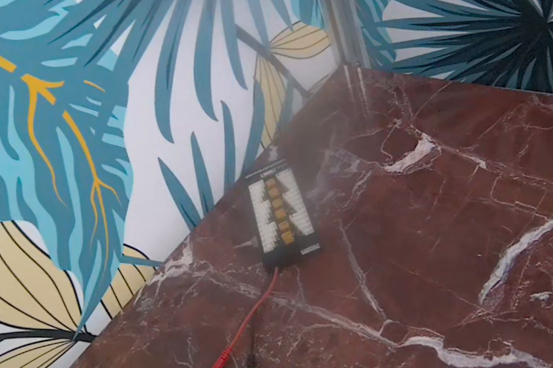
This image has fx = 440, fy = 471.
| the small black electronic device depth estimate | 48.5 centimetres. |
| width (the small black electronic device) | 5.8 centimetres. |
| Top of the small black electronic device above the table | 2.0 centimetres. |
